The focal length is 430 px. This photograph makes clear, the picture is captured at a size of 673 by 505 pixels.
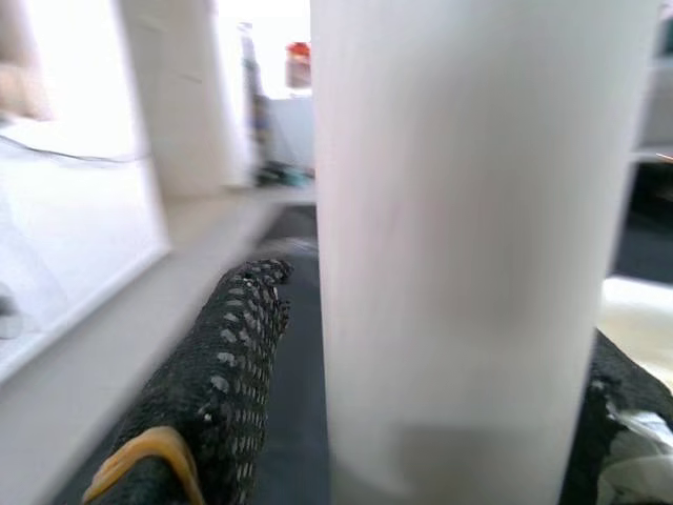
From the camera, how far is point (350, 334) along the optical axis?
0.186ft

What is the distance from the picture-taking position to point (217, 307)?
2.82 inches

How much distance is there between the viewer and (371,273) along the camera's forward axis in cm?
5.4

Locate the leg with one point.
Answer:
(473, 233)

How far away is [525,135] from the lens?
0.047 meters

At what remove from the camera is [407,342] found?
0.179ft

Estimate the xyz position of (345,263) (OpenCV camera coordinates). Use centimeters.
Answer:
(0.1, 0.1, 5.5)

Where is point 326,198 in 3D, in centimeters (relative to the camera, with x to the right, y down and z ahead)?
(-0.2, -0.7, 5.5)

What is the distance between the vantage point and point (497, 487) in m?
0.058

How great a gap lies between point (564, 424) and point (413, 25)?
0.054 m

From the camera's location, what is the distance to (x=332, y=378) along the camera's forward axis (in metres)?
0.062

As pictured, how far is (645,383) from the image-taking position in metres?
0.058

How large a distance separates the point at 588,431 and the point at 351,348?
35mm
